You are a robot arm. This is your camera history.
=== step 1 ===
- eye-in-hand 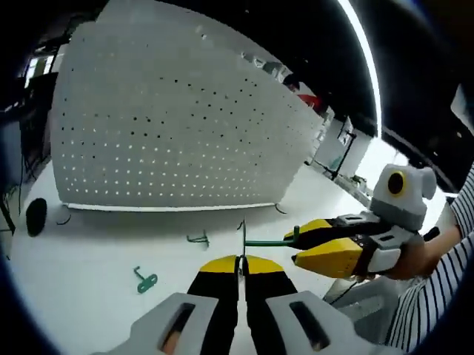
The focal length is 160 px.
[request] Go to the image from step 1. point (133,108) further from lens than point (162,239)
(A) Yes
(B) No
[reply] (B)
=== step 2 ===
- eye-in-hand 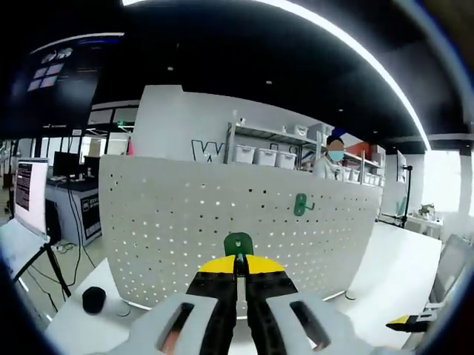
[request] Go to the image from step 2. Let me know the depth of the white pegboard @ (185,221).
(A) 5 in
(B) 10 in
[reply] (B)
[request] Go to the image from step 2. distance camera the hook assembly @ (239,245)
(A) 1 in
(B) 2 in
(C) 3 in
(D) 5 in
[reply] (D)
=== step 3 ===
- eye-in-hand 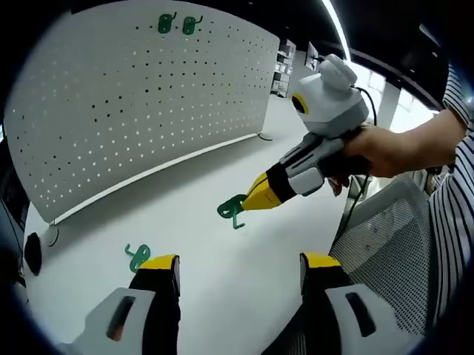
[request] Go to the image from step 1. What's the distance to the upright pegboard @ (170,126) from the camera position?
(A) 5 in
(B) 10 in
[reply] (B)
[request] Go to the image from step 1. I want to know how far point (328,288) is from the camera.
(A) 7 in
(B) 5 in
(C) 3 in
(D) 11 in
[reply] (D)
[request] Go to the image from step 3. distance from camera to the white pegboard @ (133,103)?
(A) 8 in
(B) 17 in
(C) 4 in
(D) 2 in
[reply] (A)
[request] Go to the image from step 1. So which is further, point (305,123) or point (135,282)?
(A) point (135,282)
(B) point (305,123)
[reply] (B)
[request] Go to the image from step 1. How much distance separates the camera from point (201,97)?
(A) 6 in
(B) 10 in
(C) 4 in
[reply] (B)
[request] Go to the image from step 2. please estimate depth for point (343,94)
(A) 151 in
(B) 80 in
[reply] (B)
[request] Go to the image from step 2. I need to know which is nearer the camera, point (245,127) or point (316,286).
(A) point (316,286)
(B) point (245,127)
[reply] (A)
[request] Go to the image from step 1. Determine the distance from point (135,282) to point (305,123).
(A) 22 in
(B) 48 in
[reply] (A)
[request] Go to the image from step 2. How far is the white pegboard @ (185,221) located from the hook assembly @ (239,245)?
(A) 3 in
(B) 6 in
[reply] (B)
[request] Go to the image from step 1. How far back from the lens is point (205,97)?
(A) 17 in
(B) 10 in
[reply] (B)
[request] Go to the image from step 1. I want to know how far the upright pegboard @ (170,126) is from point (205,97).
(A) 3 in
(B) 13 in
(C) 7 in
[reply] (A)
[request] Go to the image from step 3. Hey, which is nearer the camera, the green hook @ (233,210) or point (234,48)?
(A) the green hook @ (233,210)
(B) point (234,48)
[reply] (A)
